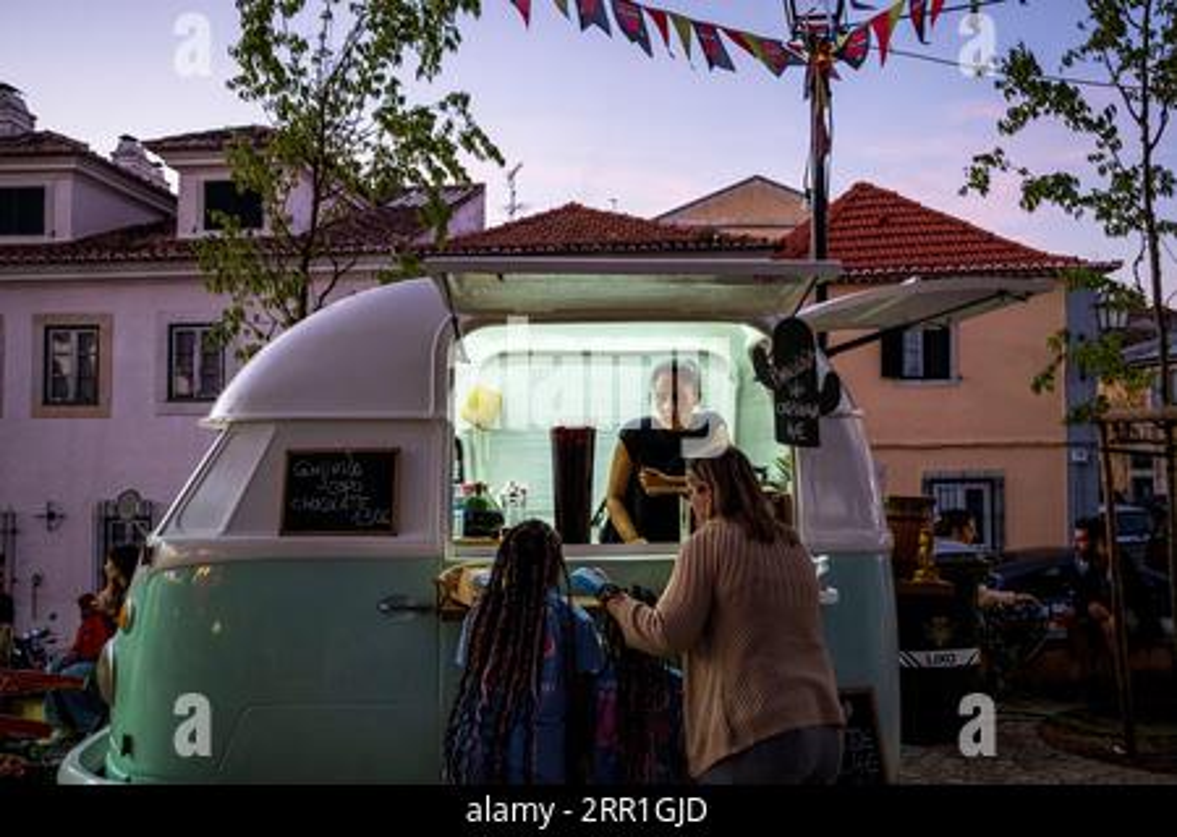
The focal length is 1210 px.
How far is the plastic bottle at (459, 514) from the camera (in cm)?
584.6
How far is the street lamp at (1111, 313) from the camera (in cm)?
969.9
